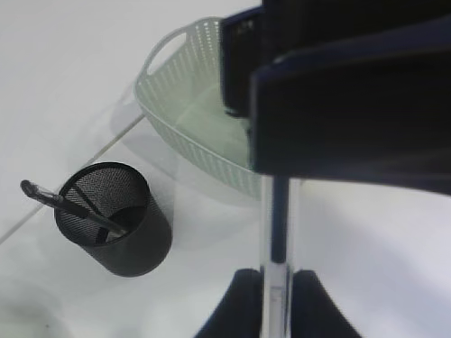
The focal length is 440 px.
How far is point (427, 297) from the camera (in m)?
0.46
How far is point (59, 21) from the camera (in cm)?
63.6
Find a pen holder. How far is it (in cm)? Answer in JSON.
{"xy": [111, 189], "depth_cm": 45.1}
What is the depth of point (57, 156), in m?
0.54
